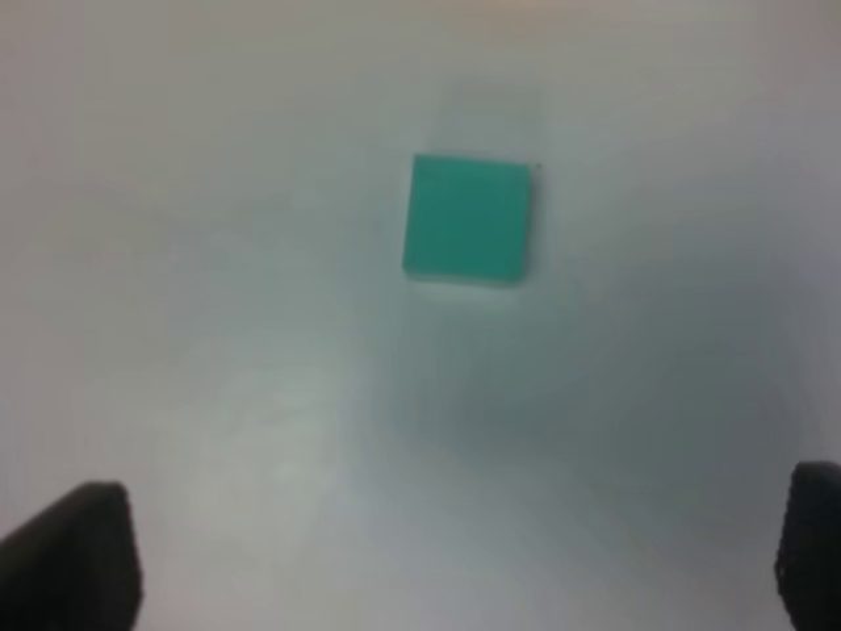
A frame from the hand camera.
<question>Distance and direction, both horizontal and vertical, from the gripper's aim to the green block? Answer in a sentence.</question>
<answer>The lateral and vertical move bringing the gripper in line with the green block is 1.4 cm to the right and 0.7 cm up.</answer>
<question>how far do the fingers have to go forward to get to the green block
Answer in a sentence.</question>
<answer>Looking down the gripper's axis, the fingertips are behind the green block by 16.9 cm.</answer>
